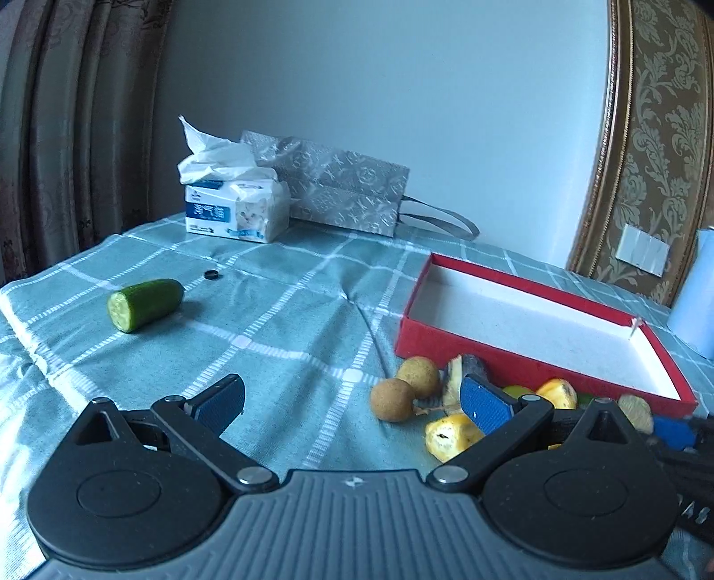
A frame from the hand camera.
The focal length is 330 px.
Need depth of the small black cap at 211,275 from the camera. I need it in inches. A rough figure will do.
Maybe 12 inches.
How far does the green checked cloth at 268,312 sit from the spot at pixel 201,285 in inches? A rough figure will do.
My estimate is 3 inches.
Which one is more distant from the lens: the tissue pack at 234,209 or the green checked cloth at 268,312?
the tissue pack
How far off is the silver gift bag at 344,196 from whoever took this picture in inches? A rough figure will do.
Looks like 20 inches.
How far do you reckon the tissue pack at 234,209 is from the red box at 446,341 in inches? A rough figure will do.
Best guess: 12 inches.
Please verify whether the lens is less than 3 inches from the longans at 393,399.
No
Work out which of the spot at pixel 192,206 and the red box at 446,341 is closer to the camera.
I'd say the red box at 446,341.
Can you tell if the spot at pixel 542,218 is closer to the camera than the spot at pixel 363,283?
No
